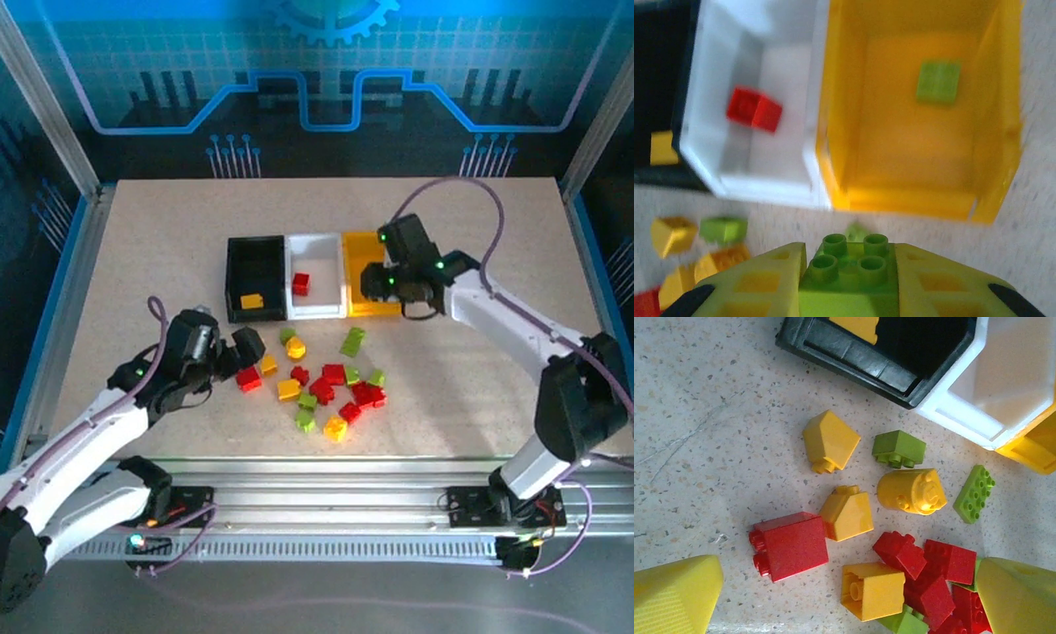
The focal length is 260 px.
Estimate how far from the lens the lime green brick at 846,290 is. A rough figure will do.
Answer: That's 7 cm.
distance camera the yellow bin at 838,132
A rough figure will do.
Answer: It's 18 cm away.
Which has the larger distance to the camera, the white bin at 713,86 or the black bin at 654,66?
Answer: The black bin is the more distant one.
Range to the red brick at 754,109? A rough figure will do.
Answer: Roughly 24 cm.
